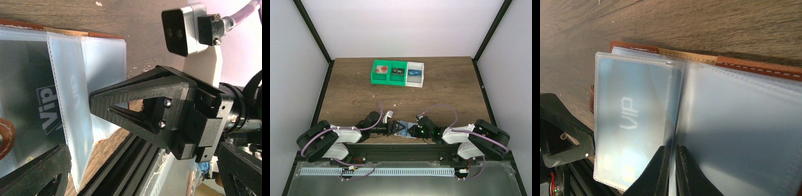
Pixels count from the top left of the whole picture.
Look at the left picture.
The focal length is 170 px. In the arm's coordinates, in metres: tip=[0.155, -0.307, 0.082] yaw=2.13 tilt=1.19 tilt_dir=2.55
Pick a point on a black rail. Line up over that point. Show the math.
Black rail: at (128, 160)
Where the gripper would land: (80, 143)
Offset right in the picture ≈ 0.116 m
Offset up in the picture ≈ -0.067 m
Picture right, in the arm's axes = (cos(yaw), sin(yaw)) = (cos(2.13), sin(2.13)) = (-0.531, 0.848)
Picture up, in the arm's axes = (-sin(yaw), cos(yaw)) = (-0.848, -0.531)
Move = offset right × picture right + offset up × picture up = 0.116 × (-0.531, 0.848) + (-0.067) × (-0.848, -0.531) = (-0.005, 0.134) m
New position = tip + move = (0.155, -0.307) + (-0.005, 0.134) = (0.150, -0.173) m
Distance to move = √((-0.005)² + 0.134²) = 0.134 m
Lined up before the move (within 0.02 m)? 0.134 ≥ 0.02, so no
